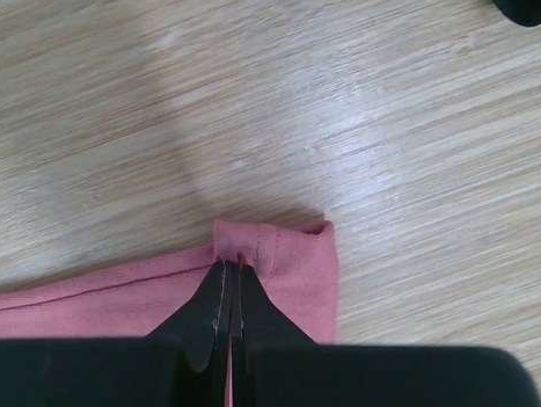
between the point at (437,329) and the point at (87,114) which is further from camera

point at (437,329)

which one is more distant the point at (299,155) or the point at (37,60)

point at (299,155)

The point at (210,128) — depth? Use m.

0.137

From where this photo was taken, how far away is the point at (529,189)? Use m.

0.163

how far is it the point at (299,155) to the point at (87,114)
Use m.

0.065

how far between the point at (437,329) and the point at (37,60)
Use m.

0.166

